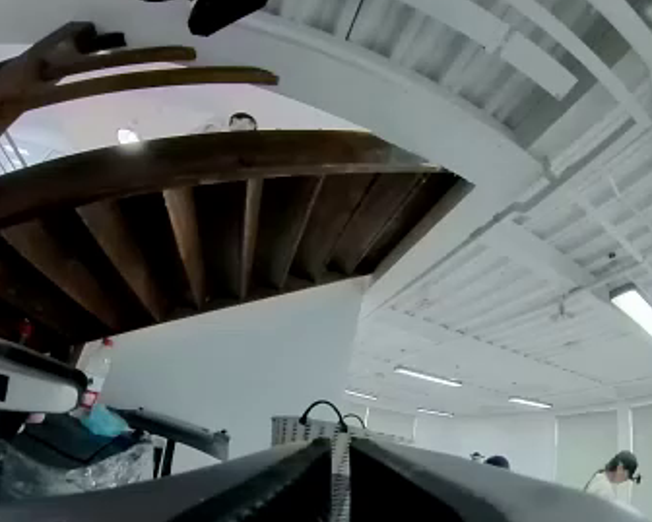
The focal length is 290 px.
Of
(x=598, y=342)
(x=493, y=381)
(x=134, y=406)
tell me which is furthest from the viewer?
(x=493, y=381)

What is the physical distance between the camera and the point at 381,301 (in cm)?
252.3

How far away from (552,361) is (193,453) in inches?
165.81

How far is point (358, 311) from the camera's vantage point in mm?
2318

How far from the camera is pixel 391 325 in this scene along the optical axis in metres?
3.25

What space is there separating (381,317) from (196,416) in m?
2.15

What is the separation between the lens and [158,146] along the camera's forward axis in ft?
2.84

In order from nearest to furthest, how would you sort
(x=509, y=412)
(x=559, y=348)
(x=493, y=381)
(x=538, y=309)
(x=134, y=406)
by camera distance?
(x=134, y=406) → (x=538, y=309) → (x=559, y=348) → (x=493, y=381) → (x=509, y=412)

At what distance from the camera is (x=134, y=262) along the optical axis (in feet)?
4.15

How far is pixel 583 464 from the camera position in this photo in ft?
10.87

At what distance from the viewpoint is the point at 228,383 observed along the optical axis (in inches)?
68.61

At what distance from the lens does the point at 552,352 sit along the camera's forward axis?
9.662 ft

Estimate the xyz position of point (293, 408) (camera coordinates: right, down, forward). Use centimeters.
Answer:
(-22.5, 98.1, 181.4)

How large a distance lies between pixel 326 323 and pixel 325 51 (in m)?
1.70

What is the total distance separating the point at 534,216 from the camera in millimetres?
1613

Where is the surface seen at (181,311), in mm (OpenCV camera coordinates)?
(-966, 316, 1846)

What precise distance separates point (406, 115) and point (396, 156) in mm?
170

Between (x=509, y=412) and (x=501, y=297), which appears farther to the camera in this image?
(x=509, y=412)

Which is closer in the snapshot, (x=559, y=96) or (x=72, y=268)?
(x=559, y=96)

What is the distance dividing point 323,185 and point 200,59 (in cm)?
75.0

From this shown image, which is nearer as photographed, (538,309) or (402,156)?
(402,156)

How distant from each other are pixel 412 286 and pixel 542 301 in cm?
129.5

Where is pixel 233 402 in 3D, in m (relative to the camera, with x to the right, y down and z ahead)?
(-0.599, 0.885, 1.700)
